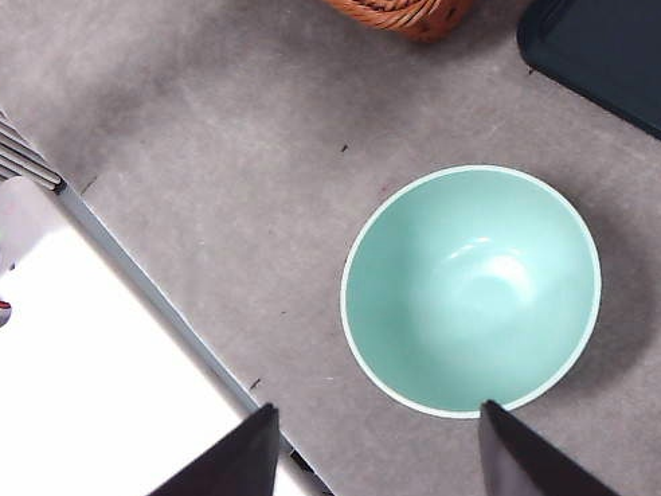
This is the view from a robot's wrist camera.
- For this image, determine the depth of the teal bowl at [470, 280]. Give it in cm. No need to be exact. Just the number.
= 33
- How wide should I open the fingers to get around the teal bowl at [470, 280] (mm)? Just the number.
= 120
